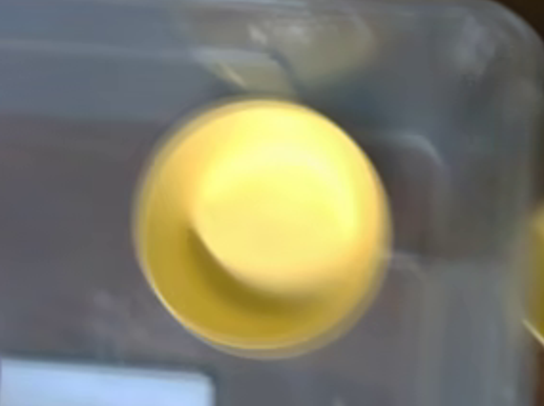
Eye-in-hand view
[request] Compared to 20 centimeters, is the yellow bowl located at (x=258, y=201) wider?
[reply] No
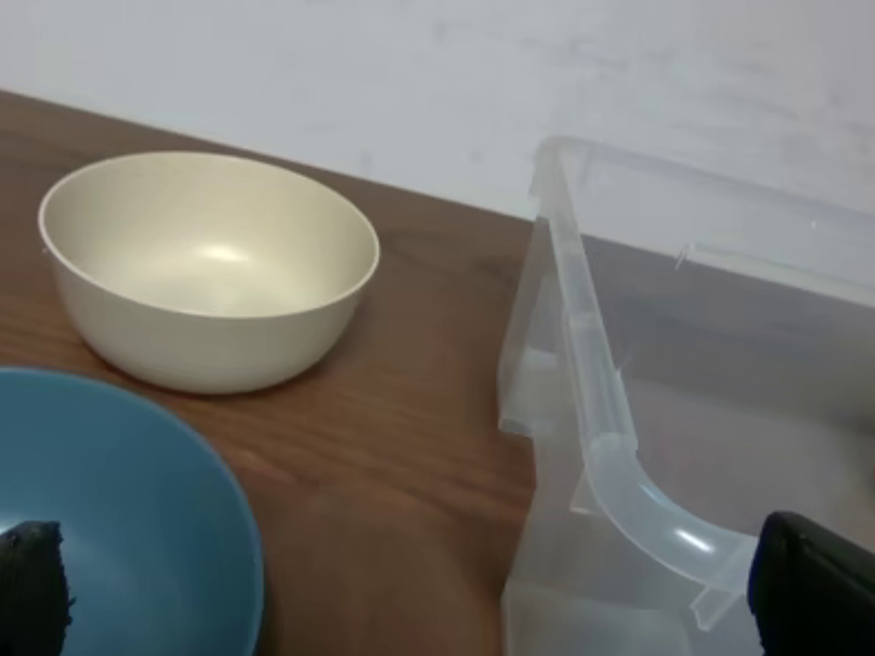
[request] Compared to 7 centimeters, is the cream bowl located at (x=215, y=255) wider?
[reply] Yes
